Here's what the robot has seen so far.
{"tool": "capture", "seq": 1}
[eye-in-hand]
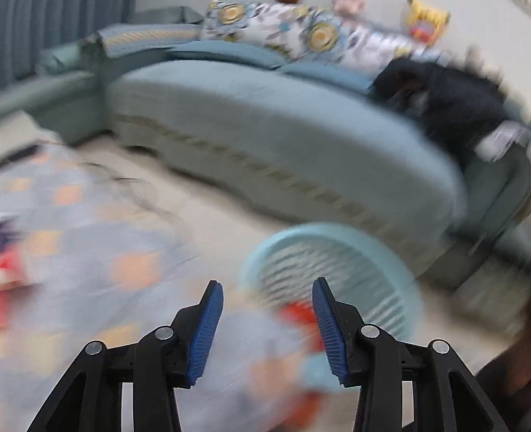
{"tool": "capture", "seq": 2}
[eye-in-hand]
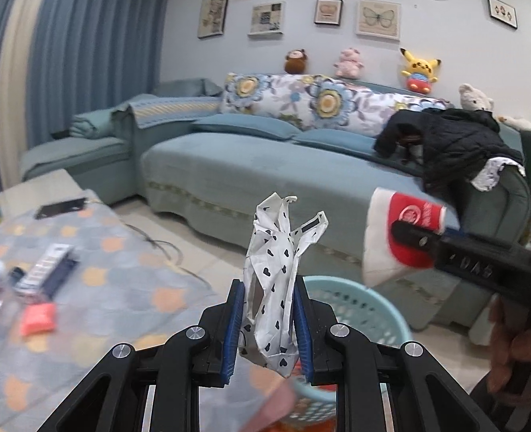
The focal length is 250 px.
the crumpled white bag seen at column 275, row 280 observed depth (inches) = 4
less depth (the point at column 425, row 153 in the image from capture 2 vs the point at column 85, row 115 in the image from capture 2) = point at column 425, row 153 in the image from capture 2
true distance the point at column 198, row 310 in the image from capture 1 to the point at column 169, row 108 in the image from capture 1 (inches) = 36
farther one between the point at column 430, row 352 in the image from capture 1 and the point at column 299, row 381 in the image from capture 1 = point at column 299, row 381 in the image from capture 1
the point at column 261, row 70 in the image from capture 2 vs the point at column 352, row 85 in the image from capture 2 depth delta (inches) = 18
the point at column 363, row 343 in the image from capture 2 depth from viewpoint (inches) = 3
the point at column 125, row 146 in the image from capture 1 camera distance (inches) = 43
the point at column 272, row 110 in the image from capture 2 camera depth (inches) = 53
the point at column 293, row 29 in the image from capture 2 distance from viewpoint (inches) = 54
